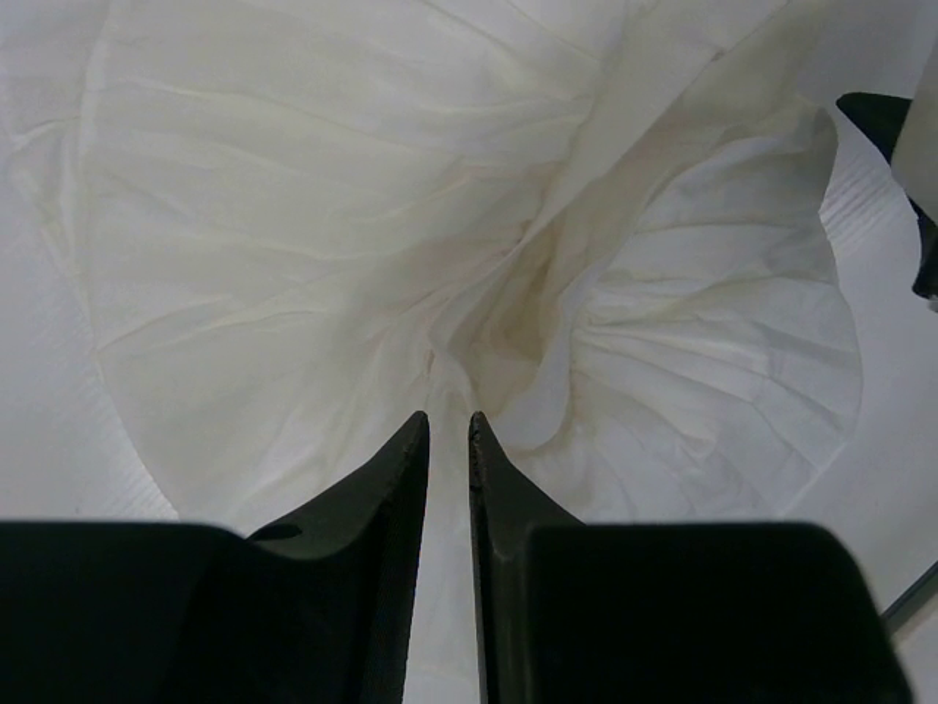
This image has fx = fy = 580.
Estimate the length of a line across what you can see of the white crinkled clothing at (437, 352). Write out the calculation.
Physical size ~ 34.9 cm
Edge pixels: (95, 352), (856, 352)
Size in pixels = 856 - 95 = 761 px
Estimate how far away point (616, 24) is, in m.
0.25
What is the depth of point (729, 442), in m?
0.28
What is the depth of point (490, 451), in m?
0.11
